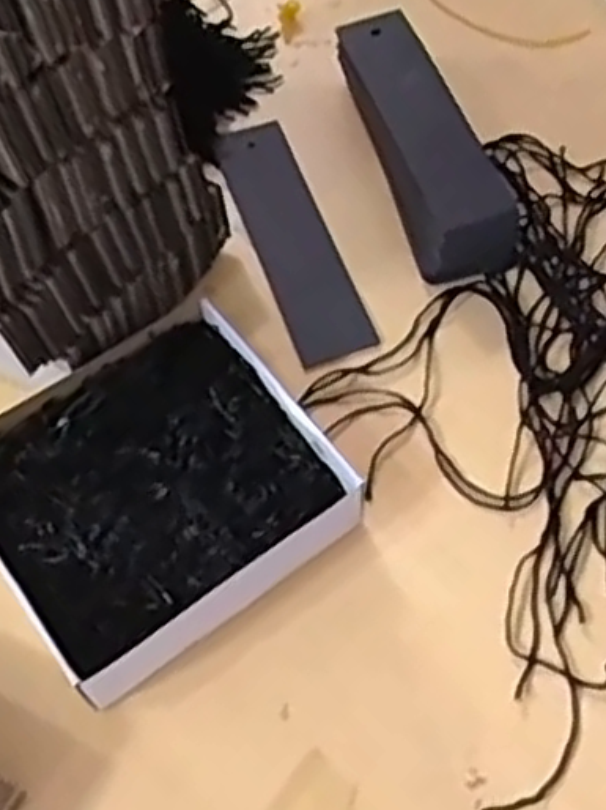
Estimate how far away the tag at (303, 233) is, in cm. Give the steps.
Opposite edges: (237, 129), (342, 359)
Physical span ≈ 10.4 cm
Apparent span = √((342 − 237)² + (359 − 129)²) = 253 px
Focal length ≈ 1050 px
Depth = focal length × physical span ÷ apparent span = 1050 × 10.4 ÷ 253 = 43.2 cm
